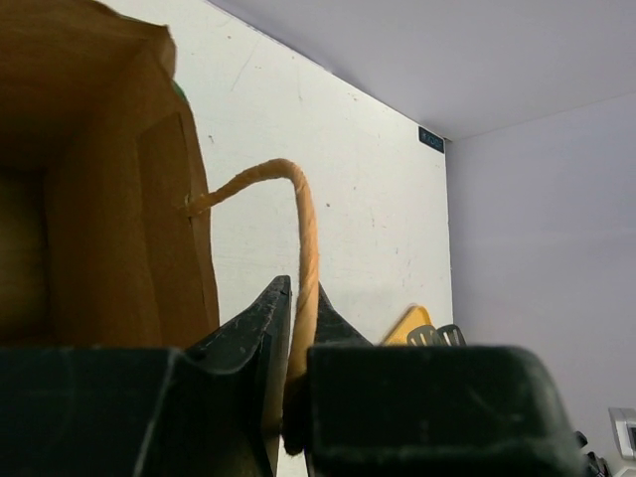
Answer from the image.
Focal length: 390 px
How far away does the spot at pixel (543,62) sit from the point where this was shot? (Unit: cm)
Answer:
60.8
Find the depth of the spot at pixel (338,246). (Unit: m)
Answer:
0.601
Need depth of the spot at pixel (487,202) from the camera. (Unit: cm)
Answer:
85.3
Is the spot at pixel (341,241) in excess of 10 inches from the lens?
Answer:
Yep
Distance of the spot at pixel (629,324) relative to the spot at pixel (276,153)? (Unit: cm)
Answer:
67.1
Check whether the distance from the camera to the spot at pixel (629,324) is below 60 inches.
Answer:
Yep
